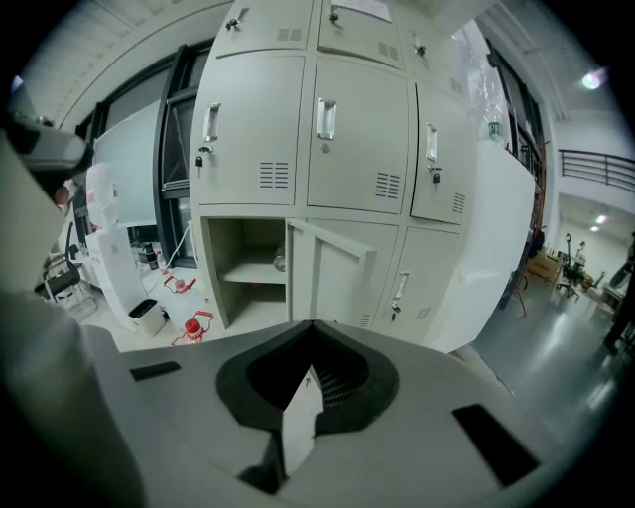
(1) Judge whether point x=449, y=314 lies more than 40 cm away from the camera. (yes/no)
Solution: Yes
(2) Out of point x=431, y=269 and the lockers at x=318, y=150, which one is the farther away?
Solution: Point x=431, y=269, by depth.
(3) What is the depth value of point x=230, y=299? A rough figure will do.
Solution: I'd estimate 56 cm.
